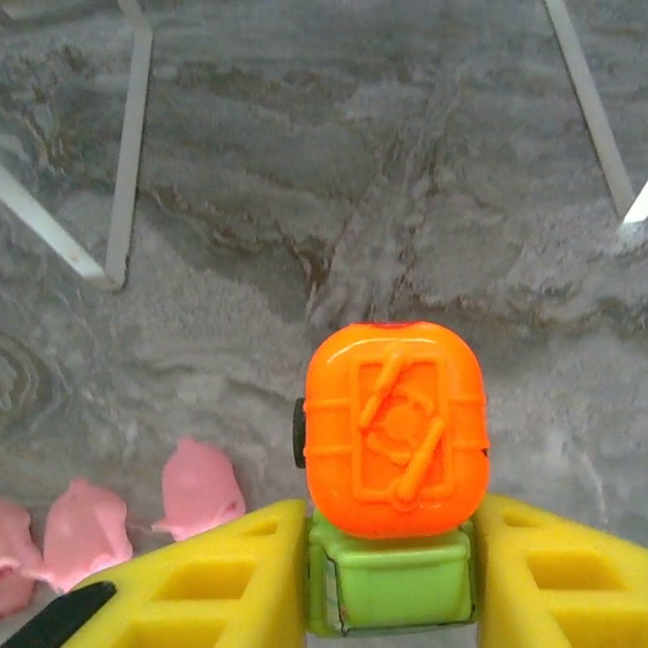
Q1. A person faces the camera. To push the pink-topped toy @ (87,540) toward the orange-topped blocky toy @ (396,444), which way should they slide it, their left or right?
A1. Left.

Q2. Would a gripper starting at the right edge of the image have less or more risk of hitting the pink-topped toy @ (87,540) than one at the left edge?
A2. Less.

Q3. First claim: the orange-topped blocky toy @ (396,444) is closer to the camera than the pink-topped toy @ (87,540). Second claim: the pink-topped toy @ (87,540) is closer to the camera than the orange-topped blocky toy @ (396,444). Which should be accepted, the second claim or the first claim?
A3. The first claim.

